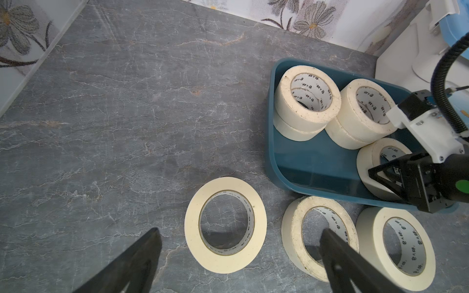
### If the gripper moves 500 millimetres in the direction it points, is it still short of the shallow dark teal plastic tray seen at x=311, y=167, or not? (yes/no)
no

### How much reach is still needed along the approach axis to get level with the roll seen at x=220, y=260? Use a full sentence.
Projected onto the approach axis, the distance from the fingertips to the roll seen at x=220, y=260 comes to 2.5 inches.

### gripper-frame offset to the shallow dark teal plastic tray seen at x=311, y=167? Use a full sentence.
Using the gripper's own axes, the move from the fingertips to the shallow dark teal plastic tray seen at x=311, y=167 is 5.7 inches right, 3.7 inches down and 8.1 inches forward.

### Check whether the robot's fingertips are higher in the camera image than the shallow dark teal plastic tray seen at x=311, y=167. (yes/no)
No.

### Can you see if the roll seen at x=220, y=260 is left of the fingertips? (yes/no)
yes

